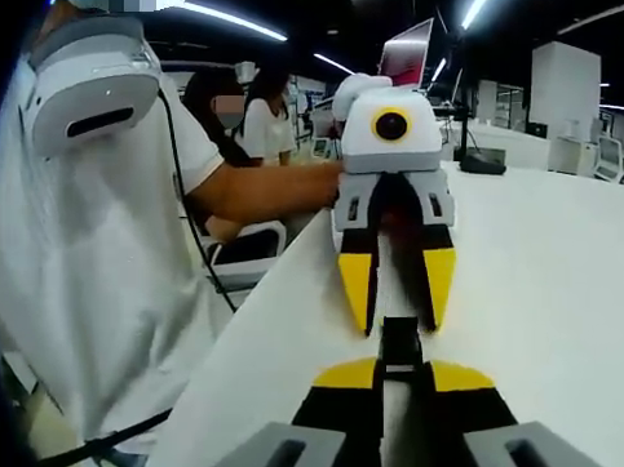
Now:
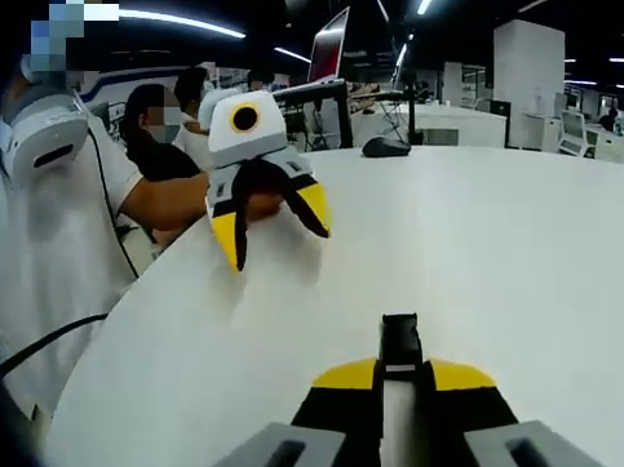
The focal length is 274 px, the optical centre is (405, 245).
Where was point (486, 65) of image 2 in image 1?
[523, 85]
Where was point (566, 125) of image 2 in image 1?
[602, 151]
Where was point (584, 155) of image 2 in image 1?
[620, 182]
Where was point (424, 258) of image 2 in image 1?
[595, 274]
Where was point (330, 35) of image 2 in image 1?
[407, 45]
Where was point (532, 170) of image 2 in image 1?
[612, 200]
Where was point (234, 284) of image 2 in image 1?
hidden
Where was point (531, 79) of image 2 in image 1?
[568, 102]
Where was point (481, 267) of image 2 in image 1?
out of view
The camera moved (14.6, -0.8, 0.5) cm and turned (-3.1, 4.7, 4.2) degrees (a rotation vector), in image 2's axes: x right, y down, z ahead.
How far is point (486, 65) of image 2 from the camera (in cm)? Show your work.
Same point in image 1: (523, 85)
Lens distortion: too large to triangulate
Depth ≈ 472.3 cm
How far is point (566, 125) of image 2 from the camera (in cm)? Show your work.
Same point in image 1: (602, 151)
Lens distortion: too large to triangulate
Depth ≈ 261.9 cm
